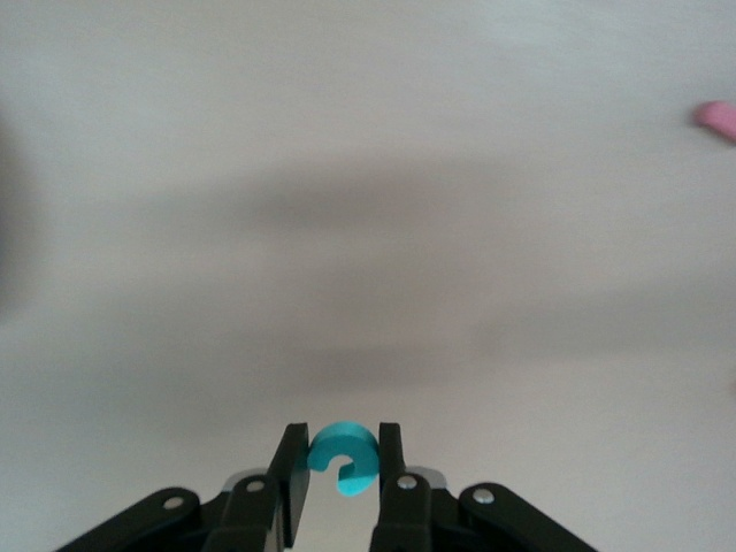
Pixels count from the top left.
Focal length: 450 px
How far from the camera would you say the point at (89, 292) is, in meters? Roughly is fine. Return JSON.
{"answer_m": 0.26}
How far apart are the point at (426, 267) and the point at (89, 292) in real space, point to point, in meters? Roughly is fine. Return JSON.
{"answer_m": 0.20}
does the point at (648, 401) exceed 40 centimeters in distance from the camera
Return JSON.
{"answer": false}
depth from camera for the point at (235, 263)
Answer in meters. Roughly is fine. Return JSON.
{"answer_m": 0.25}
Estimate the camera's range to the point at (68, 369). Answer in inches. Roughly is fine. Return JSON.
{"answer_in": 11}
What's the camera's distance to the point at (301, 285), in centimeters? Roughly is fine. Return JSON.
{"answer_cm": 25}
